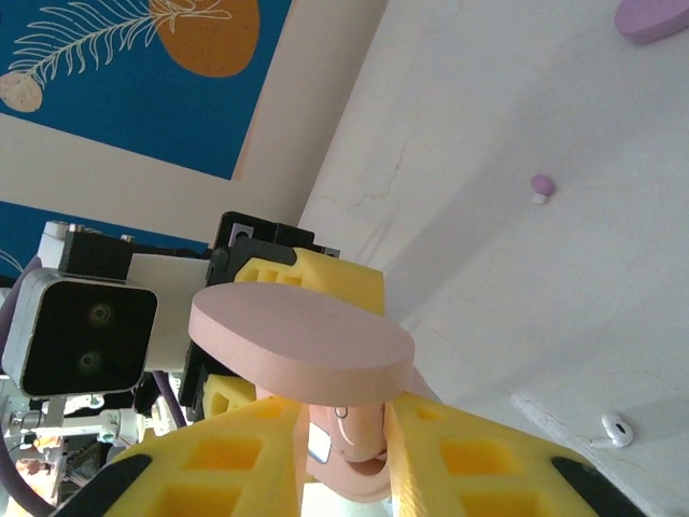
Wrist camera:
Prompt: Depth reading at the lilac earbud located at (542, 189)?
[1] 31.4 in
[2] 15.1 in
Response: [2]

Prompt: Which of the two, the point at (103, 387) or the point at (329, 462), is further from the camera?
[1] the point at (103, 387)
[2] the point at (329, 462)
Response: [1]

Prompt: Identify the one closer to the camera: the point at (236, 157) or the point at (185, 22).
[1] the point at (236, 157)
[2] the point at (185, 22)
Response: [2]

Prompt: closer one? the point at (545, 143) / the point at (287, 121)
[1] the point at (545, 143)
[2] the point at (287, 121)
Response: [1]

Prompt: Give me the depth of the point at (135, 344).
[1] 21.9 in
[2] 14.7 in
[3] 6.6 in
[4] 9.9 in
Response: [3]

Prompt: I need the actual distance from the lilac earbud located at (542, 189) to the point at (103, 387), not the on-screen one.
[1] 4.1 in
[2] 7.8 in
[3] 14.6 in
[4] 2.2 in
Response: [3]

